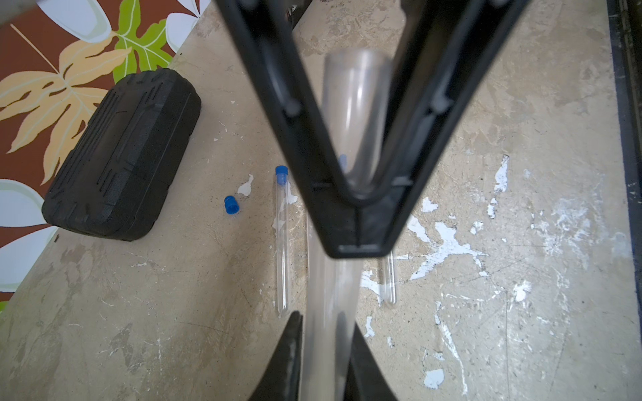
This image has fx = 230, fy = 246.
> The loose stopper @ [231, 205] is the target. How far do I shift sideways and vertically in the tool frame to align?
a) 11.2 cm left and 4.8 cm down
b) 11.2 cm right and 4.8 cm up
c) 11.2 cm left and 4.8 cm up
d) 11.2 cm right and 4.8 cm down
a)
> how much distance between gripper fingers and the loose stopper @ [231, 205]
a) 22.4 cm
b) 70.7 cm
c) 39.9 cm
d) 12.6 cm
a)
